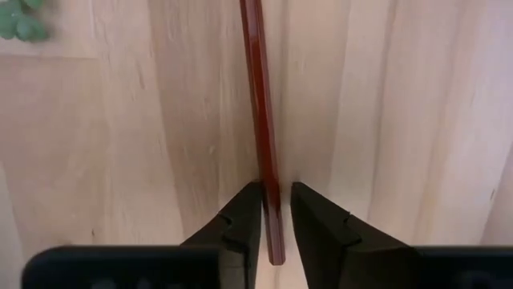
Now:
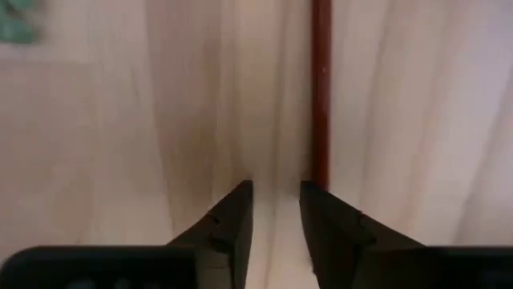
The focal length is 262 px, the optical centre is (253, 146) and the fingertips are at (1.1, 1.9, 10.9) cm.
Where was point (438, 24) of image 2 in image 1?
out of view
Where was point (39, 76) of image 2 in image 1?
[53, 77]
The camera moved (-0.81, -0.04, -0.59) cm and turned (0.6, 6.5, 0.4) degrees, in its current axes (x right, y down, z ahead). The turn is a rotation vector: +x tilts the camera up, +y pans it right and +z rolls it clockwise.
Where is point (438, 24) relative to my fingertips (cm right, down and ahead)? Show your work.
Same point in image 1: out of view, so can't triangulate
Depth ~ 9.9 cm
Right of the camera = (x - centre x) * depth / focal length = (438 - 253) * 9.9 / 262 = 7.0 cm
Down from the camera = (y - centre y) * depth / focal length = (24 - 146) * 9.9 / 262 = -4.6 cm
Offset = (right, down, depth) - fingertips = (7.0, -4.6, 9.9) - (1.1, 1.9, 10.9) = (5.9, -6.5, -1.0) cm
Between the fingers? no
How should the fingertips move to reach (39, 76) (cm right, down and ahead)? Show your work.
Same point in image 1: (53, 77)
Lens distortion: small
With the camera's turn undone = (53, 77) rotated by (-0.6, -6.5, -0.4) degrees = (1, 75)
Disparity in x = 1 - 39 = -38 px
Pixels from centre = 1 - 253 = -252 px
Depth = (focal length * move right - pixels from centre * move ahead) / disparity = (262 * (-0.81) - (-252) * (-0.59)) / (-38) = (-212.22 - 148.68) / (-38) = -360.9 / (-38) = 9.5 cm
Right of the camera ~ -7.9 cm
Down from the camera ~ -2.6 cm
Offset = (right, down, depth) - fingertips = (-7.9, -2.6, 9.5) - (1.1, 1.9, 10.9) = (-9.0, -4.5, -1.4) cm
Between the fingers? no
